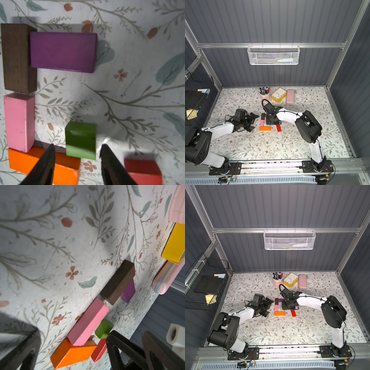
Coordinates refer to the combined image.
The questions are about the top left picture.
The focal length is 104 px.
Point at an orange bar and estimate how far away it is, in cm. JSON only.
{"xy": [25, 161], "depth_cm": 12.4}
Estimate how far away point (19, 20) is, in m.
0.106
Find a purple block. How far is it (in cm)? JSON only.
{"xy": [63, 52], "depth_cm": 8.7}
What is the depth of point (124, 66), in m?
0.092
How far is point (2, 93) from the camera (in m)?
0.130
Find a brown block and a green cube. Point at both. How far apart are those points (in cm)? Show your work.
Brown block: pixel (18, 57), depth: about 9.8 cm
Green cube: pixel (81, 139), depth: about 9.9 cm
Gap in the image plane: about 9.3 cm
Depth gap = 9.9 - 9.8 = 0.1 cm
Total distance = sqrt(gap in the image plane^2 + depth gap^2) = sqrt(9.3^2 + 0.1^2) = 9.3 cm
